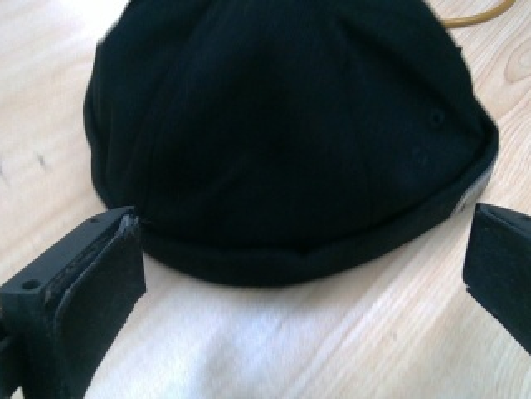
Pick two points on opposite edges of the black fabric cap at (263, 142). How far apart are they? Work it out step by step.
Physical span ≈ 19.4 cm
Endpoints: (90, 142), (496, 142)
Apparent span = 496 - 90 = 406 px
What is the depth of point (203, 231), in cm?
14.2
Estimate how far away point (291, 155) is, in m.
0.13
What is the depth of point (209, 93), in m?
0.12
